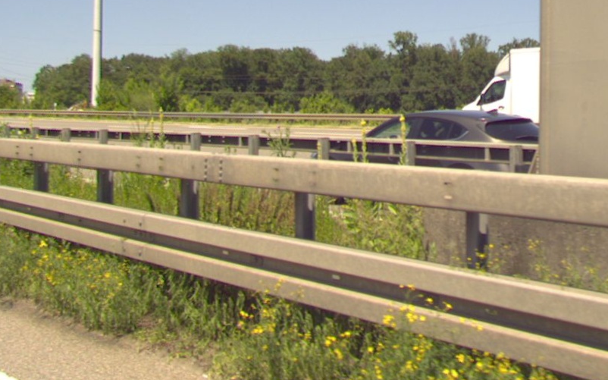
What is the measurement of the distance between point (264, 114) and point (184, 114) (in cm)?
821

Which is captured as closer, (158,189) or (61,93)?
(158,189)

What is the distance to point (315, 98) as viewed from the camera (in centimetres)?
5047

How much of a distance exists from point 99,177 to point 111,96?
198 feet

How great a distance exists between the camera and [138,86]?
71270 mm

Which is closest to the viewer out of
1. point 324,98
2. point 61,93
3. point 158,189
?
point 158,189

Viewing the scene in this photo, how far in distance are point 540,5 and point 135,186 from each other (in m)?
6.82

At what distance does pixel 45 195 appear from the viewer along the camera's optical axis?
10673 mm

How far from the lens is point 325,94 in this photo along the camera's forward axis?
166ft

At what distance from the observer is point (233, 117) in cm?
4673

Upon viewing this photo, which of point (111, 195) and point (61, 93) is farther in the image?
point (61, 93)

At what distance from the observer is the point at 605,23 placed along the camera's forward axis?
4.21 meters

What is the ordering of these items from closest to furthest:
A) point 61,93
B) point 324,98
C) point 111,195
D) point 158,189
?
point 158,189, point 111,195, point 324,98, point 61,93

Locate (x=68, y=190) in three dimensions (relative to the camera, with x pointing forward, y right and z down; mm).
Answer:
(10237, -2891, -45)

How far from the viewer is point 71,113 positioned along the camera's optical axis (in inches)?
2481

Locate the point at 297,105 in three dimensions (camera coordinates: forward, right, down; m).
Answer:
(51.09, -0.37, -5.48)

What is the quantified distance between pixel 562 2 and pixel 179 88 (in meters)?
58.6

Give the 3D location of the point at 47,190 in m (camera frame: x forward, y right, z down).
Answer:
(10.52, -3.23, -0.05)

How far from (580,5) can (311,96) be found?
46.8 m

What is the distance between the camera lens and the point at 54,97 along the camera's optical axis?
76580mm

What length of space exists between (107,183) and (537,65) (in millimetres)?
6708

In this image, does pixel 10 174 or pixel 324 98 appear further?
pixel 324 98

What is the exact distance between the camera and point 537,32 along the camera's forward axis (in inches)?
179
